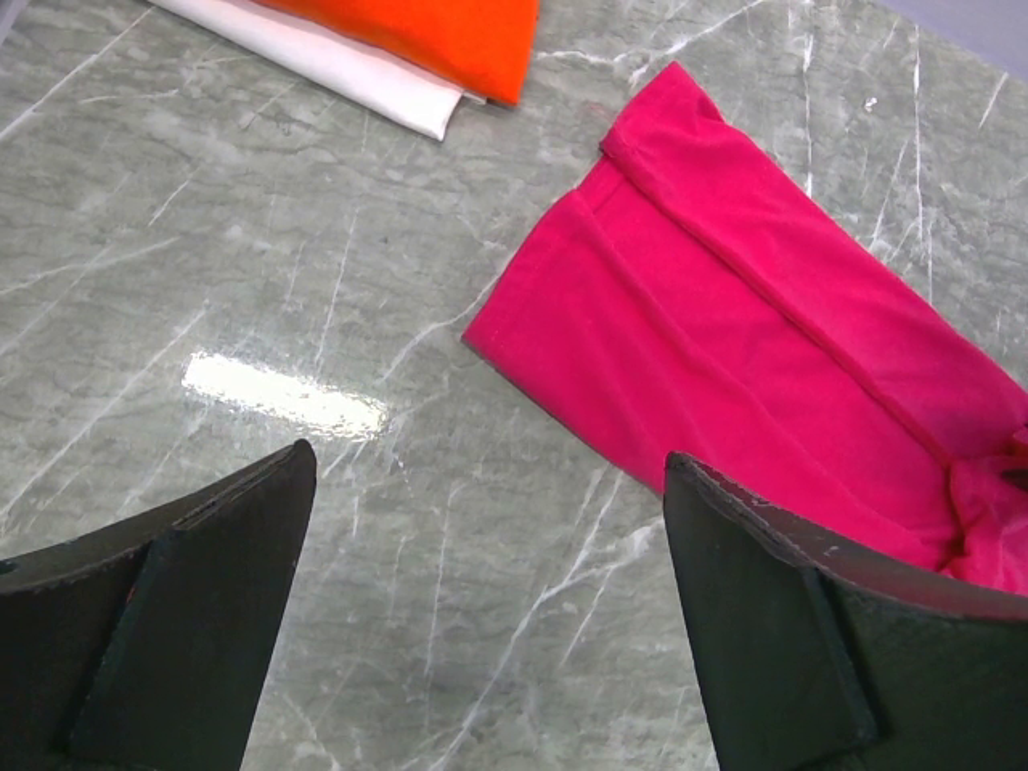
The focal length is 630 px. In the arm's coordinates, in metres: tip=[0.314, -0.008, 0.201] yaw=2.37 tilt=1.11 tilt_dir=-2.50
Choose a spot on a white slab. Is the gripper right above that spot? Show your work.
White slab: at (346, 66)
Spot straight below the gripper: (396, 492)
Error right in the picture ~ -0.040 m
Error up in the picture ~ 0.226 m
Picture right, in the arm's axes = (cos(yaw), sin(yaw)) = (cos(2.37), sin(2.37)) = (-0.717, 0.697)
Picture up, in the arm's axes = (-sin(yaw), cos(yaw)) = (-0.697, -0.717)
Move = error right * picture right + error up * picture up = -0.040 * (-0.717, 0.697) + 0.226 * (-0.697, -0.717) = (-0.129, -0.190) m
Goal = tip + move = (0.314, -0.008) + (-0.129, -0.190) = (0.185, -0.198) m
Length of the move = sqrt((-0.129)**2 + (-0.190)**2) = 0.230 m
Lined up (within 0.02 m)? 0.230 >= 0.02, so no
